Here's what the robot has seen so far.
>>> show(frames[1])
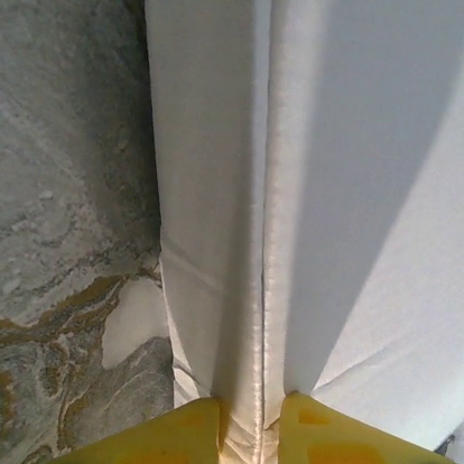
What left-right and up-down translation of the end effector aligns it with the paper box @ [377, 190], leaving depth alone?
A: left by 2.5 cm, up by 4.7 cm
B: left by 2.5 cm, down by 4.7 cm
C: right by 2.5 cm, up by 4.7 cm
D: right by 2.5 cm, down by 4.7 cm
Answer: C
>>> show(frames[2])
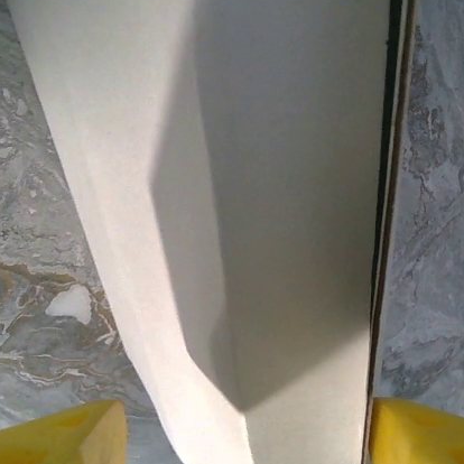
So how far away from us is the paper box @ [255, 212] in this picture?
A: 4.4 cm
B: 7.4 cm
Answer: B
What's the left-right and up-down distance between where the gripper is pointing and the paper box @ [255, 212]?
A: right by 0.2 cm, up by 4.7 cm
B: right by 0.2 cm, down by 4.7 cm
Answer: A
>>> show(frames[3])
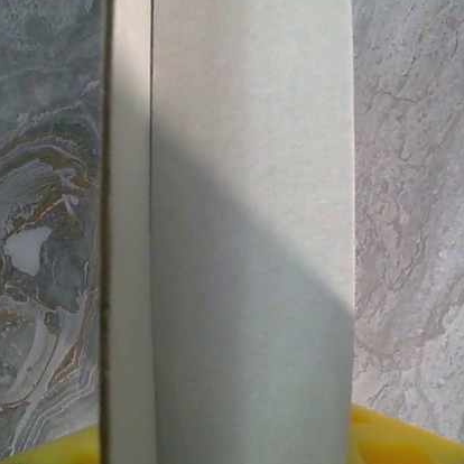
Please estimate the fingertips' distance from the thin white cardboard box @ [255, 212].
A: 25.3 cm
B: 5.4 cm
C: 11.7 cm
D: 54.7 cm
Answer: B
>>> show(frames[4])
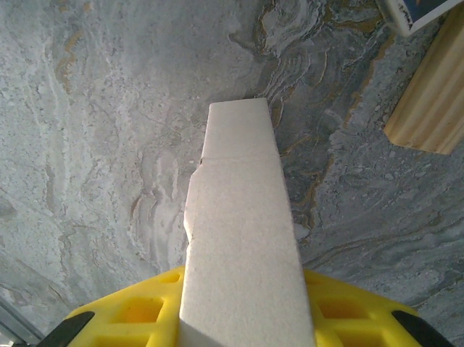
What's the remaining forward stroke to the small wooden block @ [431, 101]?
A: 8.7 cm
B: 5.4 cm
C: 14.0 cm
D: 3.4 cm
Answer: B
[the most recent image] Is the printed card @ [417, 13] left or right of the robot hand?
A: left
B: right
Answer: B
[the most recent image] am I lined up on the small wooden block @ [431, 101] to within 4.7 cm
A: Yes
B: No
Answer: B
